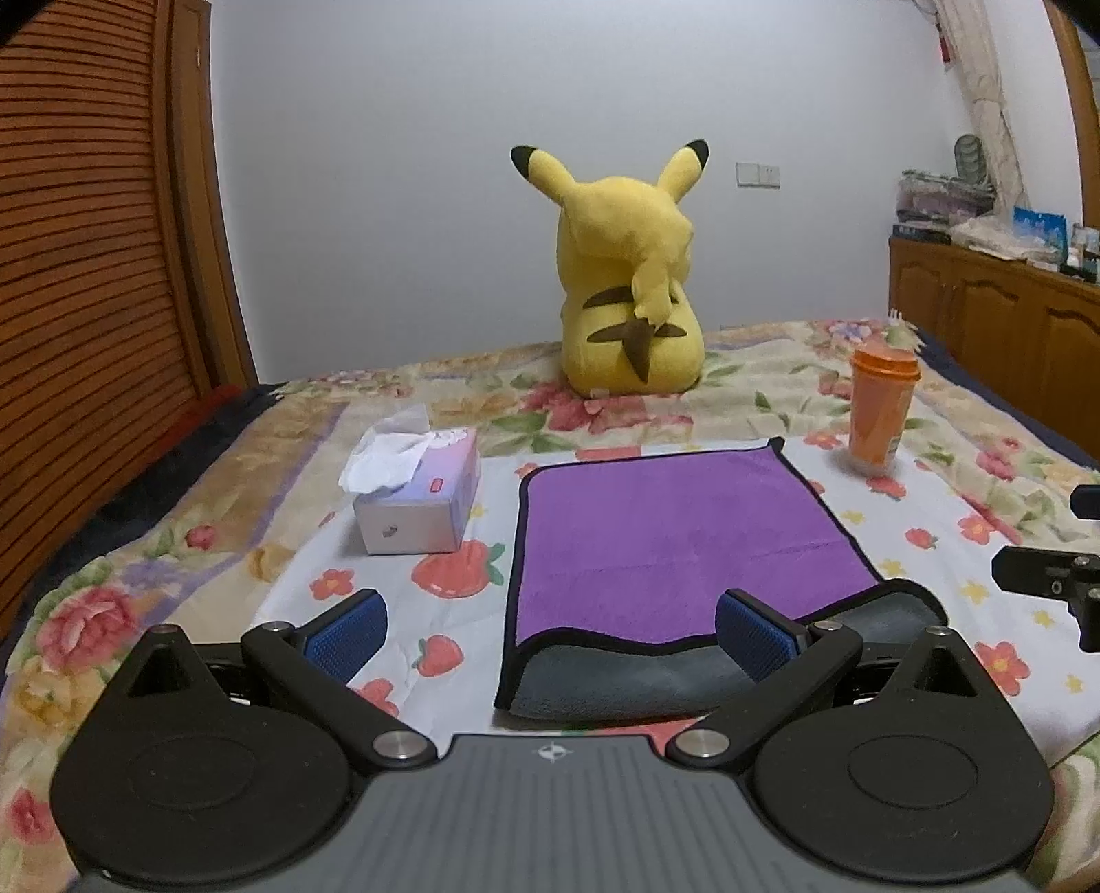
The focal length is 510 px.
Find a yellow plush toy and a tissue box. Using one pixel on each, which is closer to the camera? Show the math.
Yellow plush toy: pixel (632, 336), depth ≈ 72.0 cm
Tissue box: pixel (425, 516), depth ≈ 42.5 cm
Compare the depths: 42.5 < 72.0
Closer to the camera: tissue box
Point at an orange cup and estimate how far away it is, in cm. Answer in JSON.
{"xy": [884, 373], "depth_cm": 42.9}
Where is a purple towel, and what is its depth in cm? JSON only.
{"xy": [632, 550], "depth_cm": 41.7}
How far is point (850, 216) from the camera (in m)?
1.530
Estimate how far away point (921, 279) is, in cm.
142.9
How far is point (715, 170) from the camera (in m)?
1.490
